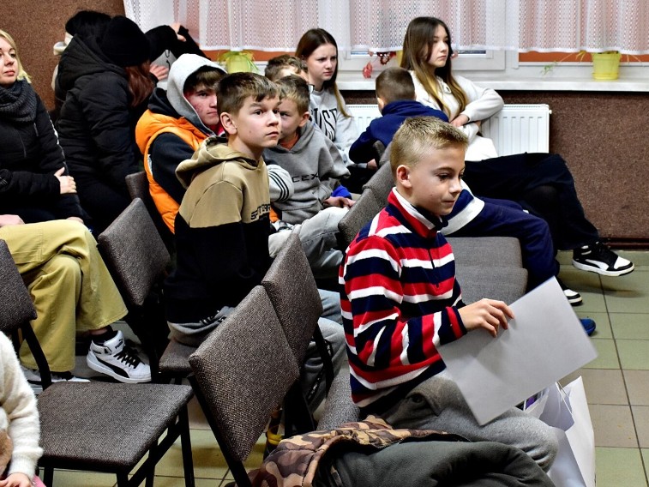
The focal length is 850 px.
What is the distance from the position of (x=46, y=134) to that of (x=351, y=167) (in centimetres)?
137

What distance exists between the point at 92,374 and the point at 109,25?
150cm

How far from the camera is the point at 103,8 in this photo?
4534 mm

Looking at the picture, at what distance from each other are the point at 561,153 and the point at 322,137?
1653 millimetres

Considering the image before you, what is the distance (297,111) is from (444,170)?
1.30 metres

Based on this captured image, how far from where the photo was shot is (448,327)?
1.75 m

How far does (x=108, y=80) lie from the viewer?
3646 mm

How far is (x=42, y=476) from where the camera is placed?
2556 mm

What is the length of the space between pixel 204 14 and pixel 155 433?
113 inches

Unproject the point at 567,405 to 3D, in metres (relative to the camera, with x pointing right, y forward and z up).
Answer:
(0.62, 2.16, -0.41)

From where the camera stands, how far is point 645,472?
8.23 ft

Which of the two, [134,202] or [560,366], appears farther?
[134,202]

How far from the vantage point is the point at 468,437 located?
1.81 meters

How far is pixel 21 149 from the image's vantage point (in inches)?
133

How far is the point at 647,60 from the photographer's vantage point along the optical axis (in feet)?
14.3

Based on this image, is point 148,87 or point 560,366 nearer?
point 560,366

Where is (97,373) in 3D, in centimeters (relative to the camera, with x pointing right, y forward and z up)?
(-89, 337, -51)

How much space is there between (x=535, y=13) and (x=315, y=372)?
248 cm

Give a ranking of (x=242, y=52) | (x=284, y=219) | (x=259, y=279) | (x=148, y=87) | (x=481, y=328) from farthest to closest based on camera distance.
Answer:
(x=242, y=52), (x=148, y=87), (x=284, y=219), (x=259, y=279), (x=481, y=328)

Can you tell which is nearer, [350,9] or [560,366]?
[560,366]

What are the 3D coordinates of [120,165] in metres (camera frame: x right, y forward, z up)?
(-0.87, 3.65, 0.33)

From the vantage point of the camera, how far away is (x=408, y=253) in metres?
1.88

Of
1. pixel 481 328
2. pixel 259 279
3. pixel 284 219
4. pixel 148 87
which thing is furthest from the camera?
pixel 148 87
